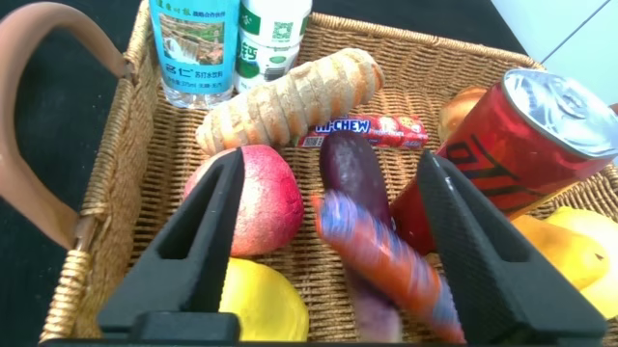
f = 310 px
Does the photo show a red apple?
Yes
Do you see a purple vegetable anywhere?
Yes
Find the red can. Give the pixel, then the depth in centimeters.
(x=512, y=145), 14.0 cm
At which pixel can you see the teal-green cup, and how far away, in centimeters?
Not visible
